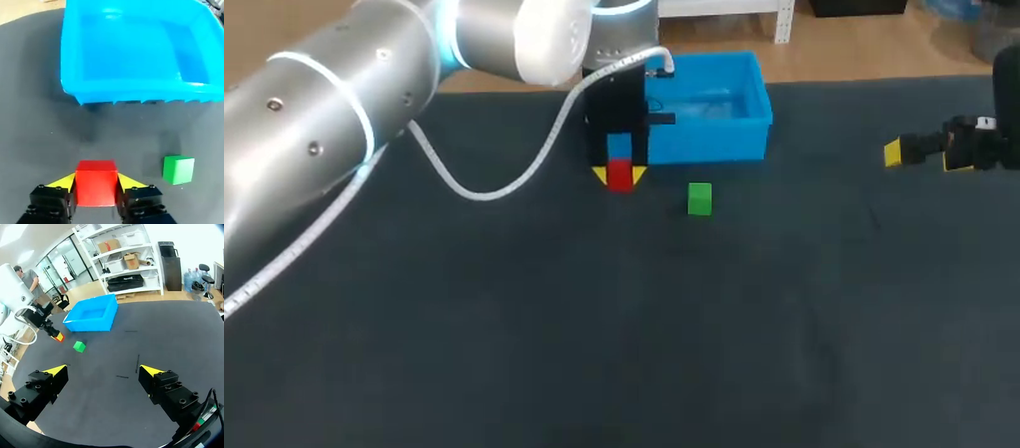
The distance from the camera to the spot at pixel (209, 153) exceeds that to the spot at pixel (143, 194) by 9.4 cm.
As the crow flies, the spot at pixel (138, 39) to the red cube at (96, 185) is 18.7 cm.
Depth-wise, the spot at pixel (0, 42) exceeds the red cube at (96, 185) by 6.2 cm.
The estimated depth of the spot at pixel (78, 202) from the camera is 9.0 cm.
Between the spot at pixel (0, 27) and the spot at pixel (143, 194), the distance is 34.1 cm.
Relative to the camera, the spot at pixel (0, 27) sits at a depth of 16.1 cm.
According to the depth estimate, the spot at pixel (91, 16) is 16.6 cm from the camera.
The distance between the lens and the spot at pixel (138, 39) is 17.3 cm.
